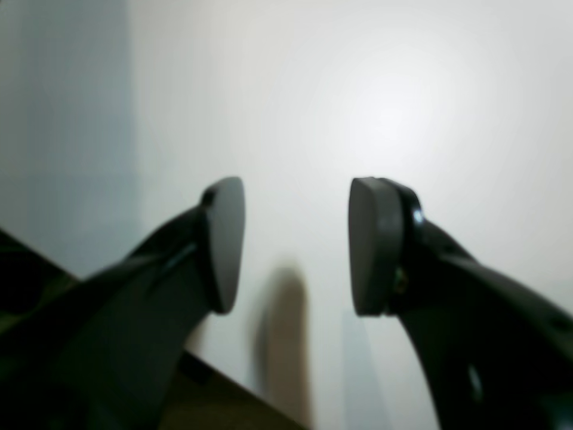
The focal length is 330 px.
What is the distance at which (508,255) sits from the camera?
0.163 m

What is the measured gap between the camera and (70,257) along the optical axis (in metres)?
0.174

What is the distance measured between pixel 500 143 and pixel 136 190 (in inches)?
7.88

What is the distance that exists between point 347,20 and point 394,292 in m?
0.169

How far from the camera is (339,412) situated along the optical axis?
0.154 meters

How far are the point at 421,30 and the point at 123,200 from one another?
0.637 feet

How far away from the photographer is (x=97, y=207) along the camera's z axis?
0.178 m

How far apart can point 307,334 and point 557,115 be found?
183 mm

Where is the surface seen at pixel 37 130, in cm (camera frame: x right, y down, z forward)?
(-13.9, -4.7, 18.7)

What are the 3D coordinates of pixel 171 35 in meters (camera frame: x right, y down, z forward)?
(-0.067, -0.105, 0.193)

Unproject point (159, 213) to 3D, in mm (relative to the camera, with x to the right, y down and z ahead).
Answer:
(-68, -1, 176)

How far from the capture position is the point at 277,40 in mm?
189

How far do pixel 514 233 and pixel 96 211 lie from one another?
0.222m

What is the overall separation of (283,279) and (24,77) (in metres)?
0.190

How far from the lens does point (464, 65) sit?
182mm

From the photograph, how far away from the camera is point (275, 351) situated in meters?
0.161

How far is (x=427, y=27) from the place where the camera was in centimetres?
18.7

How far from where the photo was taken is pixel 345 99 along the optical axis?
0.182 m
